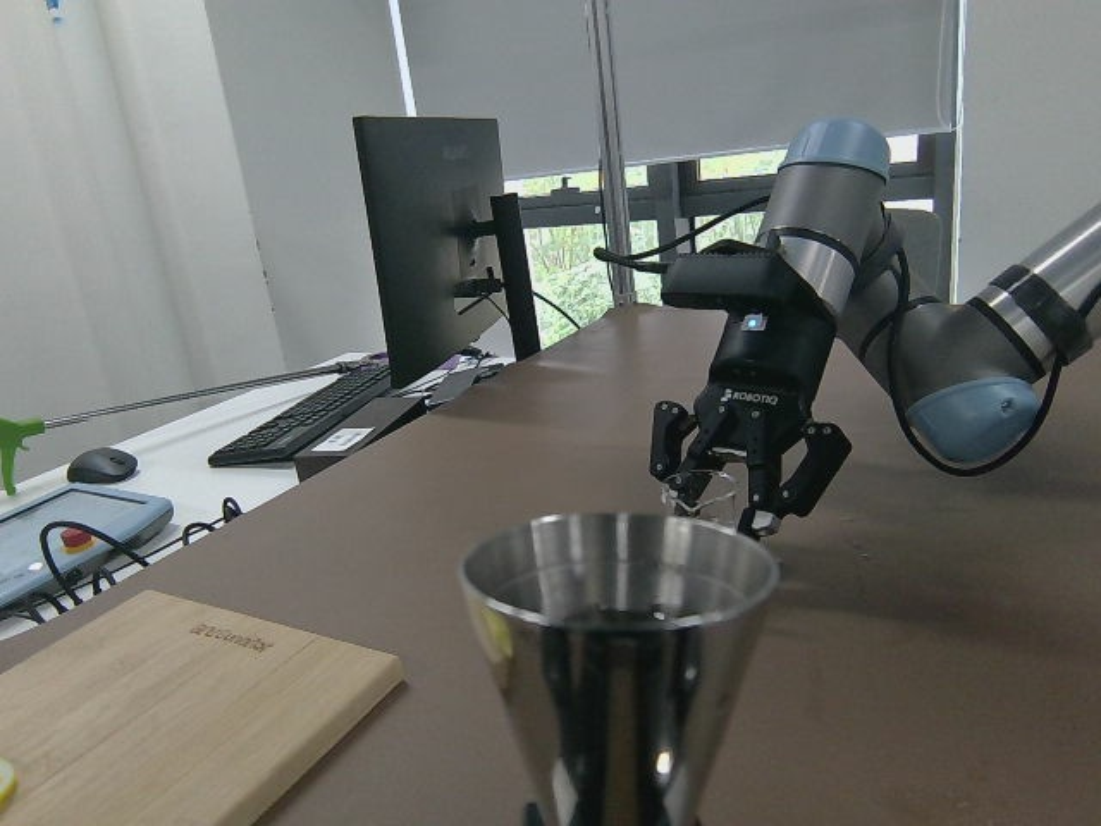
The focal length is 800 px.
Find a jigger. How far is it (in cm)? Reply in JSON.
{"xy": [602, 715], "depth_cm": 13.3}
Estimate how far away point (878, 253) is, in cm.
57.6
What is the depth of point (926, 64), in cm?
209.9
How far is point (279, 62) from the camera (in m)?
2.33
